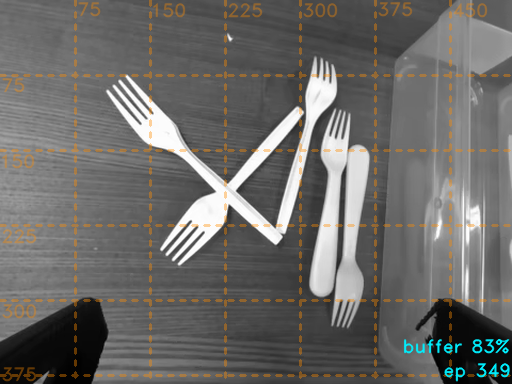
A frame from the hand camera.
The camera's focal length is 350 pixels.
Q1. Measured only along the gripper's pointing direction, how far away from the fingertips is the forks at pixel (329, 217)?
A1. About 18.2 cm.

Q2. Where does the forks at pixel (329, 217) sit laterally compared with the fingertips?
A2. Should be 5.0 cm to the right.

